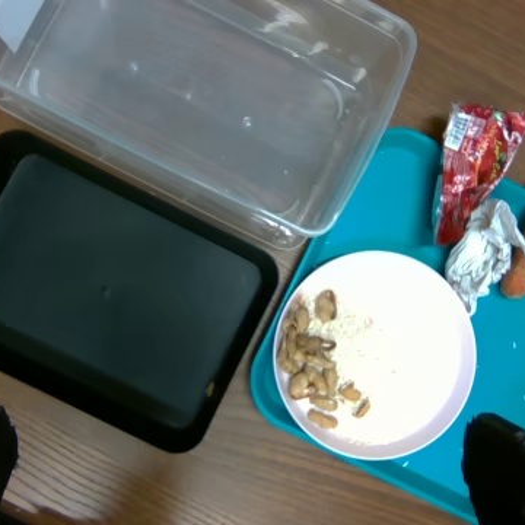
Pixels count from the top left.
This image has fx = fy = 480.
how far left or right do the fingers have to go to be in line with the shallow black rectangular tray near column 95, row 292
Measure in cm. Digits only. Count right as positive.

-13.1

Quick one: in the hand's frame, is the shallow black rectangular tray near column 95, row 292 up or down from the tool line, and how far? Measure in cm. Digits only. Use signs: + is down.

13.9

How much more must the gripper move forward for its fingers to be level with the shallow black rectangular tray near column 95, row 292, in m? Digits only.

0.303

